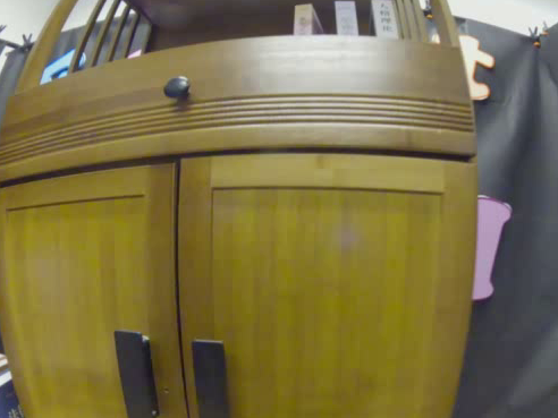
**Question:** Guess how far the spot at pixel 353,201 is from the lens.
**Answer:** Somewhere near 32 centimetres.

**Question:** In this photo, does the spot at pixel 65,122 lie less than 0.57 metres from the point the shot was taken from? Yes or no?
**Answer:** Yes

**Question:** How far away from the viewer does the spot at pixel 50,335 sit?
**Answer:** I'd estimate 35 centimetres.

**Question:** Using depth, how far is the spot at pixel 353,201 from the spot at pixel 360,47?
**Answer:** Approximately 19 centimetres.

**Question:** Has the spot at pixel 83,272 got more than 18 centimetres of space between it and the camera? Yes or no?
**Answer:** Yes

